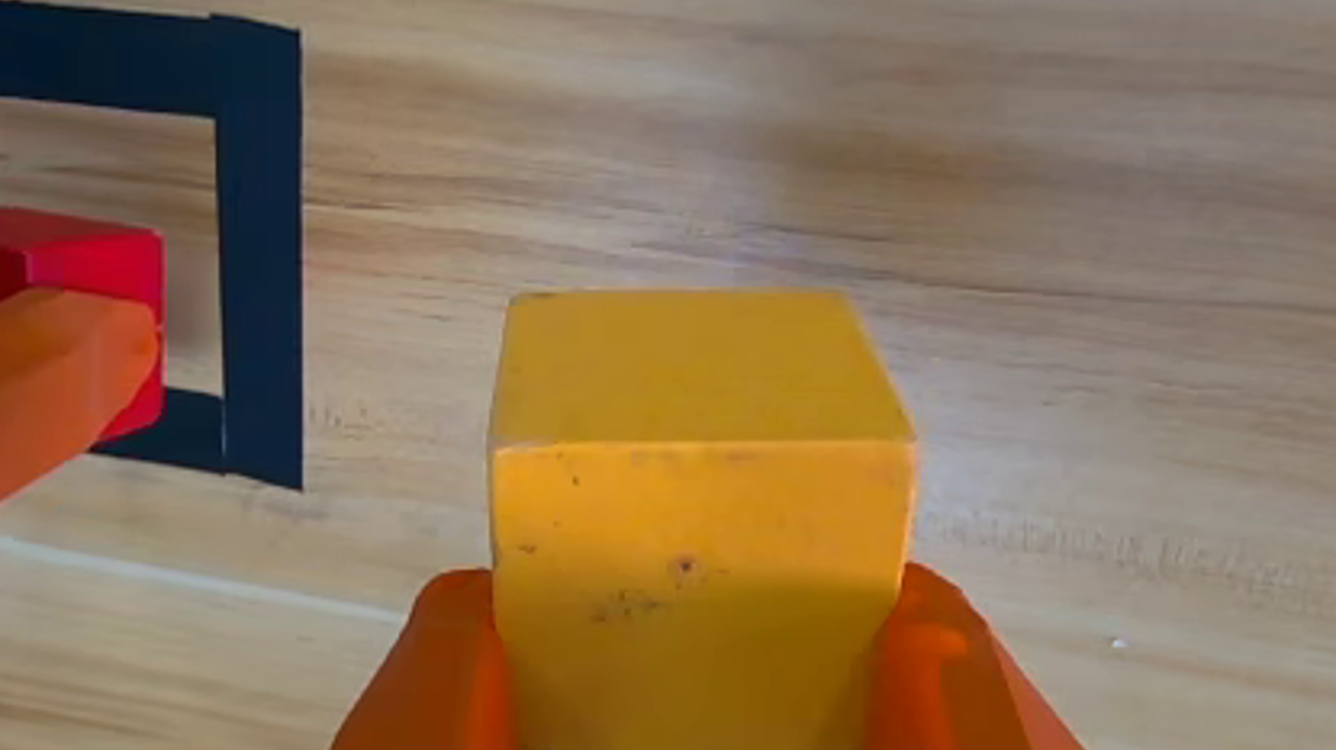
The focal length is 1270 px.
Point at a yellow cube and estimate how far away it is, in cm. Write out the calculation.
Position in the image: (700, 449)
Edge pixels: (494, 535), (906, 535)
Size in the image = 906 − 494 = 412 px
Physical size ≈ 4.0 cm
Depth = focal length × physical size ÷ size in the image = 1270 × 4.0 ÷ 412 = 12.3 cm
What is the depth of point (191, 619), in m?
0.319
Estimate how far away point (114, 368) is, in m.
0.227
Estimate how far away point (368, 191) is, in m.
0.266
